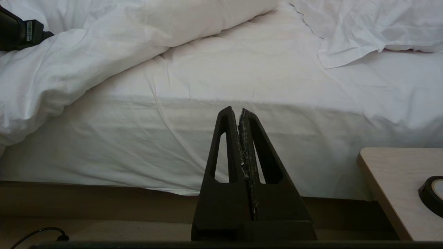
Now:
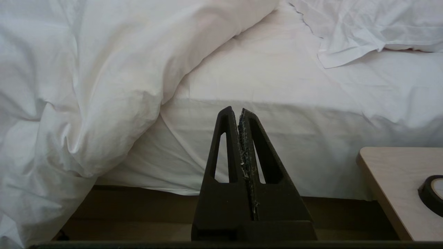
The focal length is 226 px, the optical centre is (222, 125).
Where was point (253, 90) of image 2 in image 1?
[253, 91]
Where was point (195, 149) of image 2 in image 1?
[195, 149]
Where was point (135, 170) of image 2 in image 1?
[135, 170]
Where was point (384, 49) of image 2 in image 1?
[384, 49]
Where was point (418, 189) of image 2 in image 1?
[419, 190]
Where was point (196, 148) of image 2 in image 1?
[196, 148]
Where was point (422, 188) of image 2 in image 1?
[422, 189]
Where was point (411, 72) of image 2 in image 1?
[412, 73]
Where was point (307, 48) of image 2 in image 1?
[307, 48]
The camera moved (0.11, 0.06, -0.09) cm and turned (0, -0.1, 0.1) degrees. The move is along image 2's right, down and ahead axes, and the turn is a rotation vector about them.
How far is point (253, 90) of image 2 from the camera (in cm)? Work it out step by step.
Same point in image 1: (253, 91)
Lens distortion: small
Without the rotation = (253, 91) rotated by (0, 0.1, -0.1) degrees = (253, 91)
Disparity in y = 91 - 90 = 1 px, too small to triangulate
Depth by eye ~ 38.9 cm
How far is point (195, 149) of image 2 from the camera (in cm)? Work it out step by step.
Same point in image 1: (195, 149)
Lens distortion: small
Without the rotation = (195, 149) rotated by (0, 0.1, -0.1) degrees = (195, 149)
Disparity in x = 195 - 195 = 0 px, too small to triangulate
Depth by eye ~ 42.9 cm
